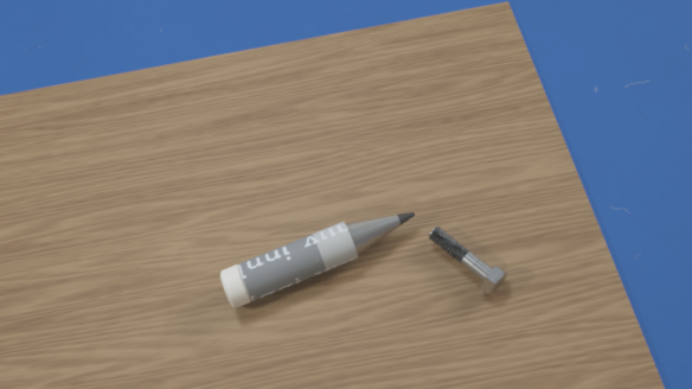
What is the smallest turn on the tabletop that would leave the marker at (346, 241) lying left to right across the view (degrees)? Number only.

21

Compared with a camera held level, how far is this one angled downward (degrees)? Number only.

59

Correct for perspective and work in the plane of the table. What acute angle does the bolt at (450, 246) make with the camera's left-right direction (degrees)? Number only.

45

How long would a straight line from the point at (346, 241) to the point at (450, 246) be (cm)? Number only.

5.0

